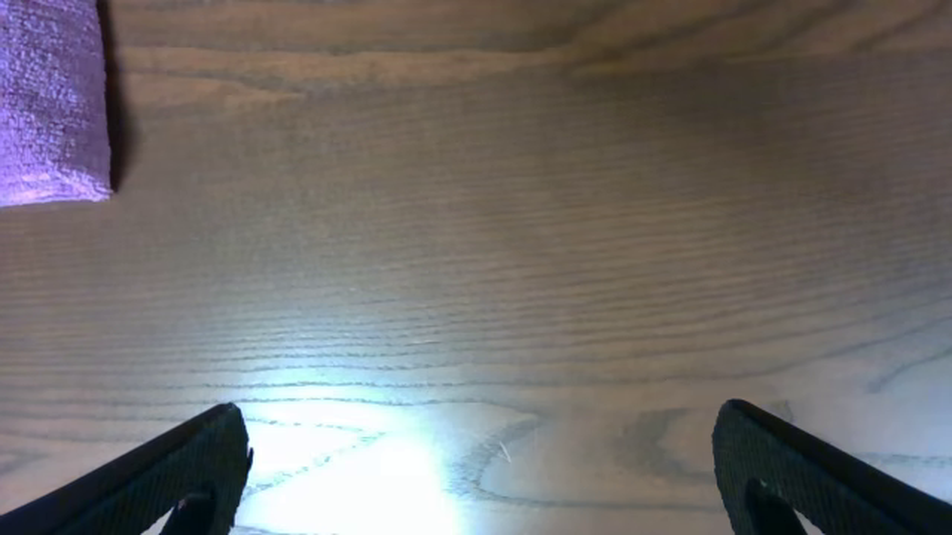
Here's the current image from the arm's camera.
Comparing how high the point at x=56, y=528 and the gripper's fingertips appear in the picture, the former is lower.
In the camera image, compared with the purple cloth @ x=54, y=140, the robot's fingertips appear lower.
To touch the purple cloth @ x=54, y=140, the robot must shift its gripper 0.19 m to the left, 0.03 m up and 0.15 m forward.
